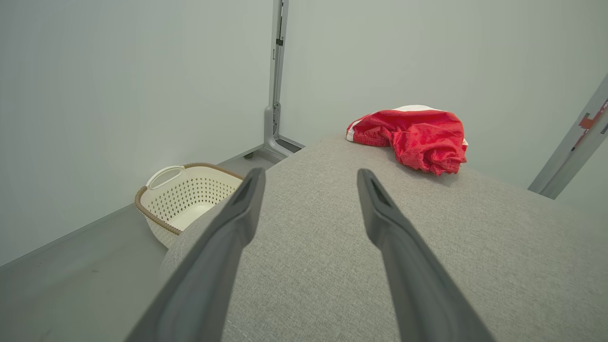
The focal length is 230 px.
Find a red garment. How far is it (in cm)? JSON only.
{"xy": [421, 129], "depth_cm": 42.4}
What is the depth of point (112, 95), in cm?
50.1
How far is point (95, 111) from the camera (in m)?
0.49
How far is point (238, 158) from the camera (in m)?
0.99
